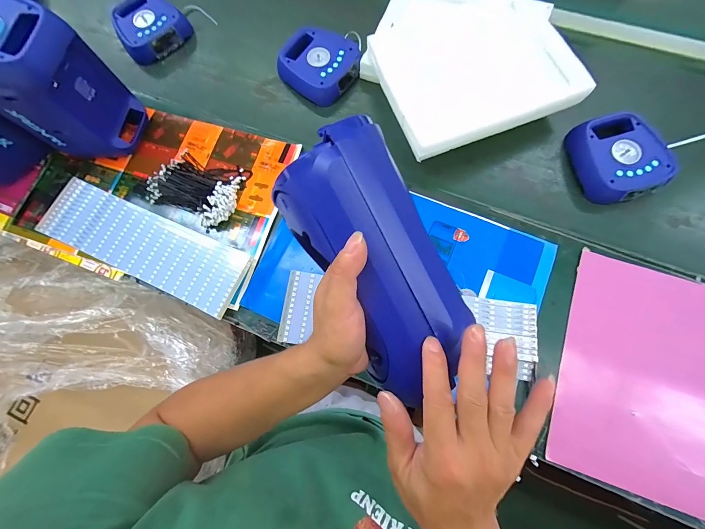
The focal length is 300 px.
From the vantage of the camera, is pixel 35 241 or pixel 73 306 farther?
pixel 73 306

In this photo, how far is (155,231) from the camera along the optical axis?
61.9 centimetres

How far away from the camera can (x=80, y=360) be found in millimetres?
899

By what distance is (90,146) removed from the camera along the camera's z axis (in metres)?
0.618

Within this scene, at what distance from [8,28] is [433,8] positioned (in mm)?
749

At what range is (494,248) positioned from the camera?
22.76 inches

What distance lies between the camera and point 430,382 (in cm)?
21.2

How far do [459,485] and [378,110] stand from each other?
27.60 inches

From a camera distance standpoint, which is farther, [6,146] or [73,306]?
[73,306]

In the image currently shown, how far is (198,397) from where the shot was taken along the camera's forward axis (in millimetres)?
292

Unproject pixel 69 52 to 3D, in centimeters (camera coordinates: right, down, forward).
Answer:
(-45.1, -33.9, 48.6)

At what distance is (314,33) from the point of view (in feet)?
2.213

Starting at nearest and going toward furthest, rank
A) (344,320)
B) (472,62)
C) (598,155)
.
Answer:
1. (344,320)
2. (598,155)
3. (472,62)

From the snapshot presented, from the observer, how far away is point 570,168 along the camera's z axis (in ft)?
2.031

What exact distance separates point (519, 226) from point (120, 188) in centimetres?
82.2

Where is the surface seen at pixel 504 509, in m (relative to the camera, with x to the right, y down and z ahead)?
(0.524, 0.842, 1.046)

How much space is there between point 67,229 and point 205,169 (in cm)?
29.9

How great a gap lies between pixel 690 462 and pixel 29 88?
120.5 cm

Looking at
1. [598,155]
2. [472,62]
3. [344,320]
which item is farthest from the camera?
[472,62]

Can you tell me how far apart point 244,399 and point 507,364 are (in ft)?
0.710

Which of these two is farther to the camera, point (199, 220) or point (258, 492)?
point (199, 220)

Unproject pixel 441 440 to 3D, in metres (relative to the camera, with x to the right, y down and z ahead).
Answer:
(0.057, 0.112, 0.194)

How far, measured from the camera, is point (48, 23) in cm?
44.9
